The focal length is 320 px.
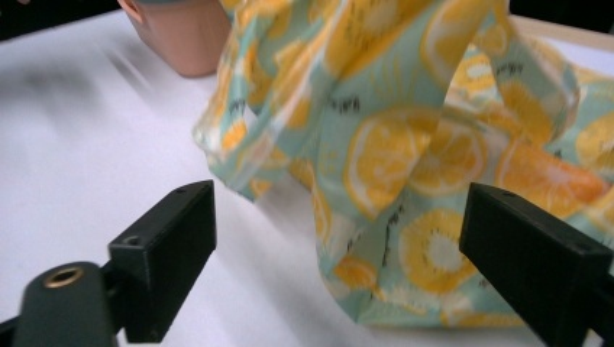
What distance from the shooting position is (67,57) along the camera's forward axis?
0.402 meters

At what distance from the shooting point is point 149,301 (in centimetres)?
6.5

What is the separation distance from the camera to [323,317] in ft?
0.495

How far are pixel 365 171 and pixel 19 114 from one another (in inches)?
14.92

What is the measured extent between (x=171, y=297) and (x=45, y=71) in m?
0.446

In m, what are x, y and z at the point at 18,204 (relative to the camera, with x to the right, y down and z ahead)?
(-0.209, 0.023, 0.226)

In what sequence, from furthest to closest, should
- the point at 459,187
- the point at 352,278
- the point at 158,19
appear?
the point at 158,19 > the point at 459,187 > the point at 352,278

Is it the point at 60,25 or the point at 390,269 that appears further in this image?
the point at 60,25

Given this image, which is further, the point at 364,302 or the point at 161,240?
the point at 364,302

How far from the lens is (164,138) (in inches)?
10.34

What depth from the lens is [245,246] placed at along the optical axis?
183 mm

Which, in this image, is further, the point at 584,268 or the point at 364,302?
the point at 364,302

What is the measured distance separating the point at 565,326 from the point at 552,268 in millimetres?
11

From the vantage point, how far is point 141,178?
23.2 centimetres

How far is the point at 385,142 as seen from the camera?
9.6 centimetres

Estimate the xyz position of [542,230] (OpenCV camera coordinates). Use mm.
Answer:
(52, 13, 69)

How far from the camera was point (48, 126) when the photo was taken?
0.962 ft

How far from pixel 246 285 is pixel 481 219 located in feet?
0.400

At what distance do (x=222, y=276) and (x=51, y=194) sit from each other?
159 millimetres

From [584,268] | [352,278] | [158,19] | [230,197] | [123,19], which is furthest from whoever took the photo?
[123,19]

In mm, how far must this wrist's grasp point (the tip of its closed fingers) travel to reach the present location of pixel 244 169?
45

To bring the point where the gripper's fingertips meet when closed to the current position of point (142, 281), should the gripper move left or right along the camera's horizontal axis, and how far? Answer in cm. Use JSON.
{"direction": "left", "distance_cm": 4.2}

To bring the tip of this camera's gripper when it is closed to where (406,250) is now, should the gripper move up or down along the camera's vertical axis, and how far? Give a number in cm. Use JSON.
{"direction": "down", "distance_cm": 3.0}

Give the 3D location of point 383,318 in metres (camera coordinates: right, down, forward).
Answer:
(0.032, 0.061, 0.130)

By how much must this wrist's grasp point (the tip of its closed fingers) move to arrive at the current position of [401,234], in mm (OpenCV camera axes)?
(36, 23, 37)

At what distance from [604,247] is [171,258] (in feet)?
0.297

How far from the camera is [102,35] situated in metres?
0.443
